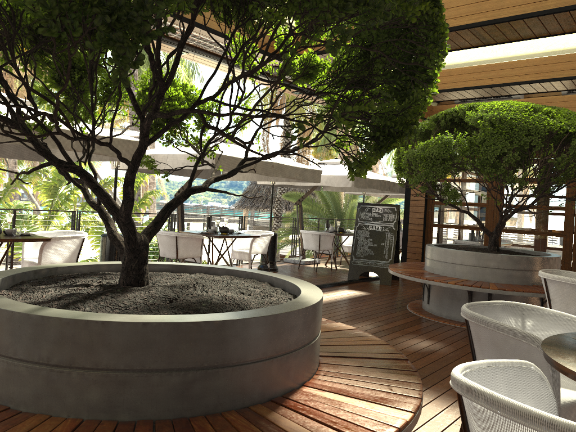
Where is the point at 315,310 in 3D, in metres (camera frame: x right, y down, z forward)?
(0.12, 0.45, 2.18)

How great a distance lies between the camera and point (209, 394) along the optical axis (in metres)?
1.74

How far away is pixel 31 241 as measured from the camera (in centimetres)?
528

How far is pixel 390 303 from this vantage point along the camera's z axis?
686cm

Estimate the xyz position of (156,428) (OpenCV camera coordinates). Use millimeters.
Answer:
(-424, 713, 1603)

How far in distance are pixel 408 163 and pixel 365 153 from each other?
5.04 metres

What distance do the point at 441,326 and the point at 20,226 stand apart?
33.8 feet

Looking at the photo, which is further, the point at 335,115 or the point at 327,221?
the point at 327,221

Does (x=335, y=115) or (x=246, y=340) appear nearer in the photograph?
(x=335, y=115)

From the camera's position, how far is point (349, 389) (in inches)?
80.7

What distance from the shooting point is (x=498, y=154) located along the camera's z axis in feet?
16.7

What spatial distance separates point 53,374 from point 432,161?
4.65 m

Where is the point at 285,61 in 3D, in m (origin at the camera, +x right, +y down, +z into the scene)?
(-0.02, -0.95, 3.28)

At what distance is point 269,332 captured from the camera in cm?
188

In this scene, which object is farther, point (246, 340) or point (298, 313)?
point (298, 313)

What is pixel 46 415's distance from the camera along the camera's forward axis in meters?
1.64

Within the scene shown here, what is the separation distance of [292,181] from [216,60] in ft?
10.1

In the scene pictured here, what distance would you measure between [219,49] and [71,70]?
274 centimetres

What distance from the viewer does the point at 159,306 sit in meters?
2.00

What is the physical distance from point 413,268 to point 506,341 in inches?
170

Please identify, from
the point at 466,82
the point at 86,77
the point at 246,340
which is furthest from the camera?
the point at 466,82

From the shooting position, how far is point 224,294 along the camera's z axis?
2.30 meters

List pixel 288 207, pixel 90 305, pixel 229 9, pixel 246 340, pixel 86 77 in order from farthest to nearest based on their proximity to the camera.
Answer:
1. pixel 288 207
2. pixel 86 77
3. pixel 229 9
4. pixel 90 305
5. pixel 246 340
